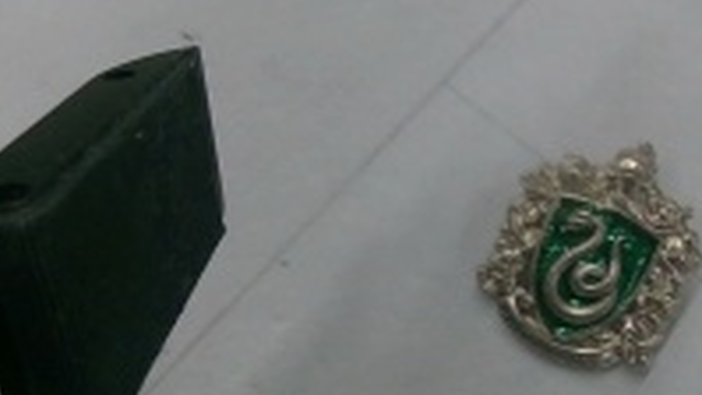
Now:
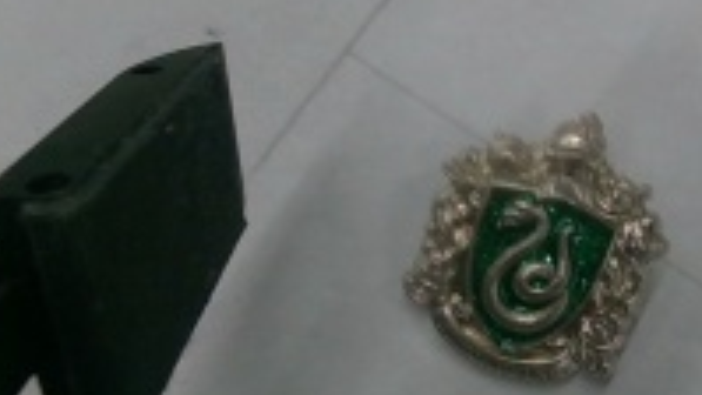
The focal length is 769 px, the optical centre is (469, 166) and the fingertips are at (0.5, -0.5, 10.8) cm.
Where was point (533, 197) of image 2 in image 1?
[594, 208]
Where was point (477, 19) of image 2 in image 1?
[555, 64]
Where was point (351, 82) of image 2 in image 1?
[445, 107]
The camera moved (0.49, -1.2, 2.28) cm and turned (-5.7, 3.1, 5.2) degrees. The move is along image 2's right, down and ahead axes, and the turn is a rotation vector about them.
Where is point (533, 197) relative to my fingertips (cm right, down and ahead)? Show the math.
Match in image 1: (594, 208)
Lens distortion: small
With the camera's turn undone = (594, 208) rotated by (5.7, -3.1, -5.2) degrees = (551, 122)
Disparity in y = 122 - 197 = -75 px
Pixels from centre = 122 - 166 = -44 px
Depth = (focal length × move down - pixels from centre × move ahead) / disparity = (769 × (-1.2) - (-44) × 2.28) / (-75) = (-922.8 - (-100.32)) / (-75) = -822.48 / (-75) = 11.0 cm
Right of the camera = (x - centre x) × depth / focal length = (533 - 469) × 11.0 / 769 = 0.9 cm
Down from the camera = (y - centre y) × depth / focal length = (197 - 166) × 11.0 / 769 = 0.4 cm
Offset = (right, down, depth) - fingertips = (0.9, 0.4, 11.0) - (0.5, -0.5, 10.8) = (0.4, 0.9, 0.2) cm
Between the fingers? yes
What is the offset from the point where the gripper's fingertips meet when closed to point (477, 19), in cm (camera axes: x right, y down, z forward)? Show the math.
Match in image 1: (555, 64)
Lens distortion: small
With the camera's turn undone = (555, 64) rotated by (5.7, -3.1, -5.2) degrees = (501, -20)
Disparity in y = -20 - 19 = -39 px
Pixels from centre = -20 - 166 = -186 px
Depth = (focal length × move down - pixels from centre × move ahead) / disparity = (769 × (-1.2) - (-186) × 2.28) / (-39) = (-922.8 - (-424.08)) / (-39) = -498.72 / (-39) = 12.8 cm
Right of the camera = (x - centre x) × depth / focal length = (477 - 469) × 12.8 / 769 = 0.1 cm
Down from the camera = (y - centre y) × depth / focal length = (19 - 166) × 12.8 / 769 = -2.4 cm
Offset = (right, down, depth) - fingertips = (0.1, -2.4, 12.8) - (0.5, -0.5, 10.8) = (-0.4, -1.9, 2.0) cm
Between the fingers? no
